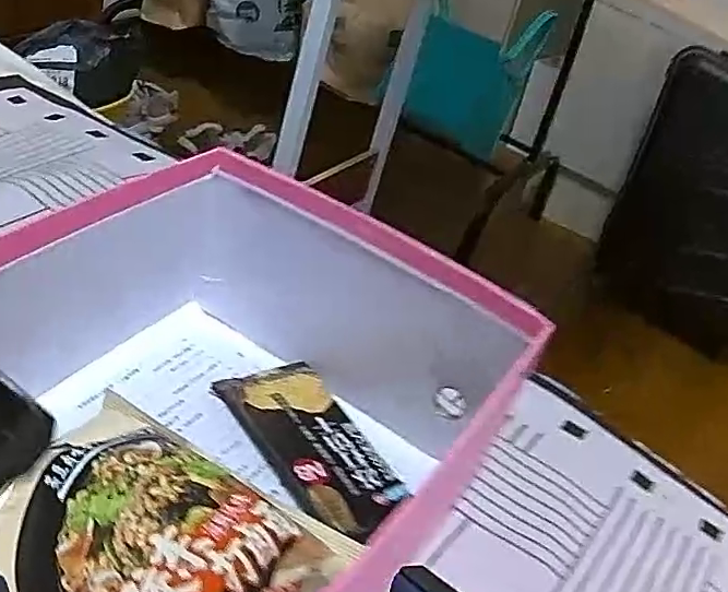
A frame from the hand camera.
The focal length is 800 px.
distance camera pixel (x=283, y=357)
Approximately 49.8 centimeters.

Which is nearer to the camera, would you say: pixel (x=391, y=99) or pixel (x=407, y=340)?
Pixel (x=407, y=340).

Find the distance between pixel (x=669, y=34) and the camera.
Approximately 154.8 centimeters.

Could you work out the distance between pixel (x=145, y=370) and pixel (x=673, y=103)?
Approximately 125.4 centimeters.

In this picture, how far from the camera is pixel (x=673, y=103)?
Approximately 142.6 centimeters.

